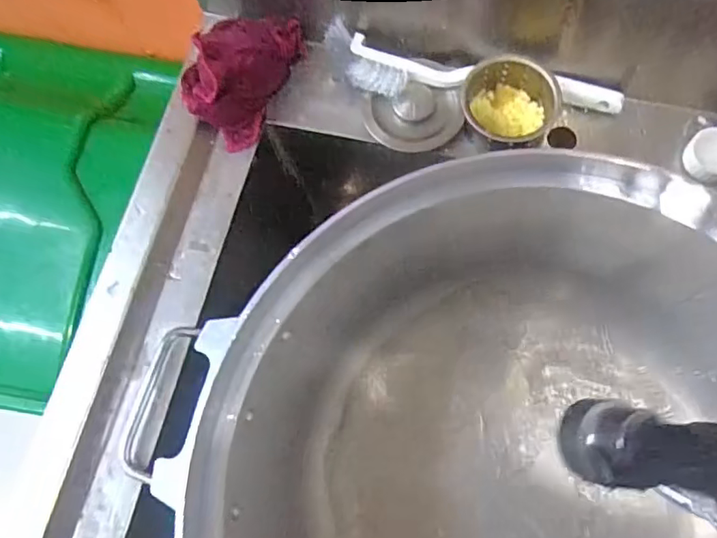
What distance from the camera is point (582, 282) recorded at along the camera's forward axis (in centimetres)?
55.0

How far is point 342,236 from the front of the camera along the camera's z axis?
16.36 inches

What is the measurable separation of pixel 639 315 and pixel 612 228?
0.307 ft

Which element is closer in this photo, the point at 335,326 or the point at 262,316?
the point at 262,316

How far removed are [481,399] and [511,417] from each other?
0.115 feet

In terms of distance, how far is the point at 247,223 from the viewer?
1.532 feet

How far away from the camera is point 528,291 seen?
570 millimetres

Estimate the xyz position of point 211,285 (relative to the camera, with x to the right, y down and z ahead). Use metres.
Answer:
(-0.114, 0.013, 0.438)

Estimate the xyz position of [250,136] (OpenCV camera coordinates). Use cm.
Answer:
(-9.0, -11.2, 47.0)

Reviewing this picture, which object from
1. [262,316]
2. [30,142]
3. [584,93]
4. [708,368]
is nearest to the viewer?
[262,316]

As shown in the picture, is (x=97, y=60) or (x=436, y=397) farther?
(x=97, y=60)

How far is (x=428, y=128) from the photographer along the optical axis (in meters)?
0.455

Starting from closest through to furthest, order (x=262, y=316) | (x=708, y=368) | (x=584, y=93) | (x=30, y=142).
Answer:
(x=262, y=316)
(x=584, y=93)
(x=708, y=368)
(x=30, y=142)

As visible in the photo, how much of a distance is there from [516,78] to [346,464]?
39.4 centimetres

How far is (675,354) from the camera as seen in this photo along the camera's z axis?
0.508m

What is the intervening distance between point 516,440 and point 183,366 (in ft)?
1.087

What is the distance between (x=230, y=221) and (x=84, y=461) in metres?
0.201

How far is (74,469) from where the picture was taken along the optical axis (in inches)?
15.58

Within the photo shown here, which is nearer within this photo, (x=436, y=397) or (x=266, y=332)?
(x=266, y=332)

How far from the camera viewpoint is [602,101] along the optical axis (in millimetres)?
434

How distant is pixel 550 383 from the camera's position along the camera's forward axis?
54.5 cm

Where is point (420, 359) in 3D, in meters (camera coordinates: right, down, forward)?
(0.068, 0.097, 0.573)

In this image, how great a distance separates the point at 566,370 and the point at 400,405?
181 mm
